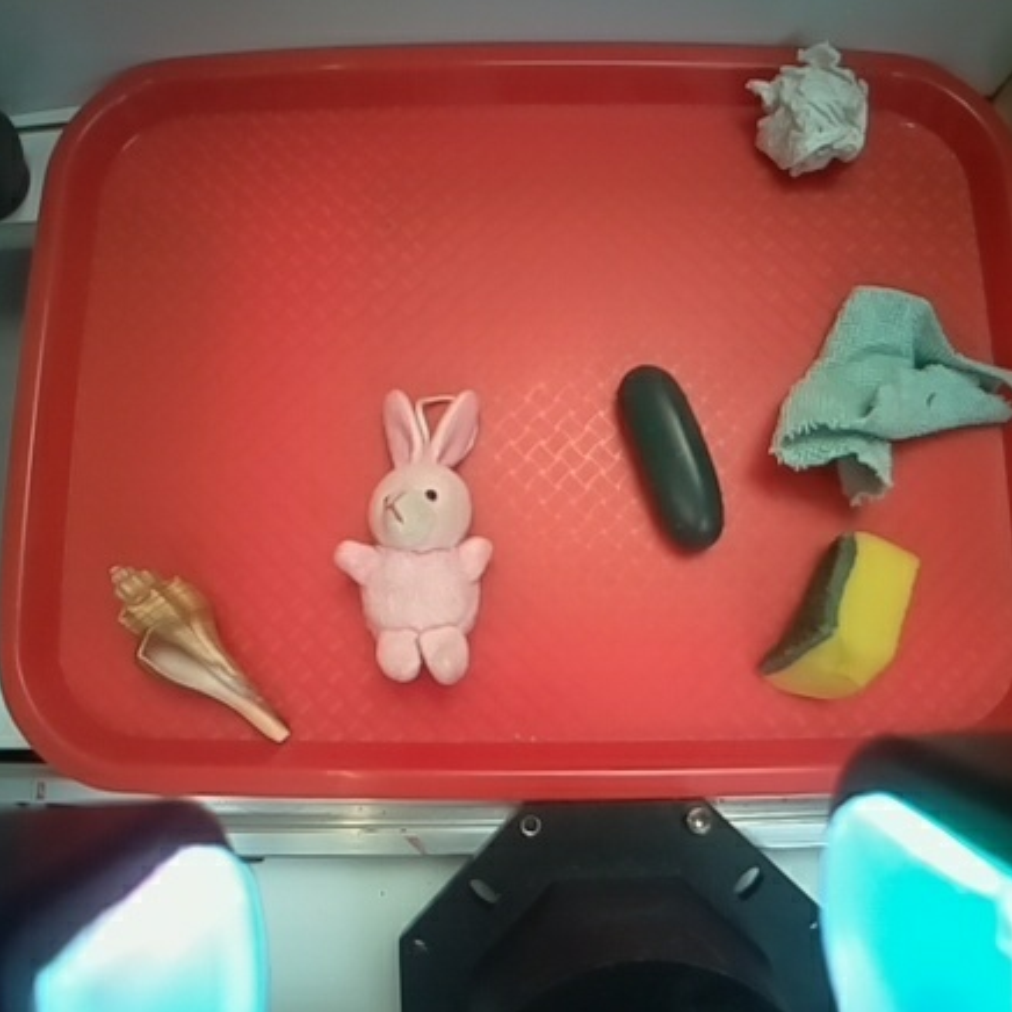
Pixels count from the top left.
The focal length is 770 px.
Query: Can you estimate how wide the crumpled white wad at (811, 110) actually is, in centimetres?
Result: Best guess: 4.5 centimetres.
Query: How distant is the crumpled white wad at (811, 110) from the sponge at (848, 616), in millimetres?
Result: Looks like 197 millimetres.
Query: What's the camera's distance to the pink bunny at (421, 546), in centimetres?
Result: The pink bunny at (421, 546) sits about 26.0 centimetres away.
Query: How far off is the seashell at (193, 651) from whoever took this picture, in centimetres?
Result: Roughly 26.4 centimetres from the viewpoint.
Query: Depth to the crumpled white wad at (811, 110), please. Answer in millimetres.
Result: Its depth is about 291 millimetres.
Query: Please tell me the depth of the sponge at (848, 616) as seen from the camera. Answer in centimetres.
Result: Maybe 25.7 centimetres.
